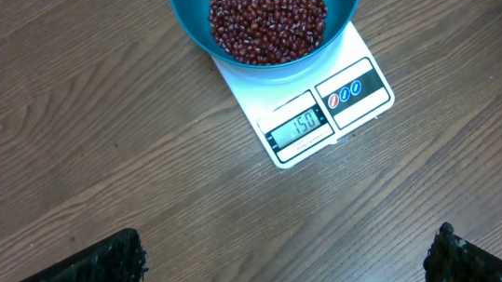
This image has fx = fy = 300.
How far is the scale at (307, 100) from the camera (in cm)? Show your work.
True span: about 15.3 cm
Opposite edges: (246, 116), (368, 48)
Span in pixels = sqrt((368 - 246)^2 + (116 - 48)^2) = 140 px
Distance = focal length * true span / span in pixels = 300 * 15.3 / 140 = 32.8 cm
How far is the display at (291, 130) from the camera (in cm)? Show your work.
True span: about 5.1 cm
Opposite edges: (276, 140), (316, 116)
Span in pixels = sqrt((316 - 276)^2 + (140 - 116)^2) = 47 px
Distance = focal length * true span / span in pixels = 300 * 5.1 / 47 = 32.6 cm
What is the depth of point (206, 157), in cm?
34.7
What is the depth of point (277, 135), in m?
0.33
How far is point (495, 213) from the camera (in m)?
0.34
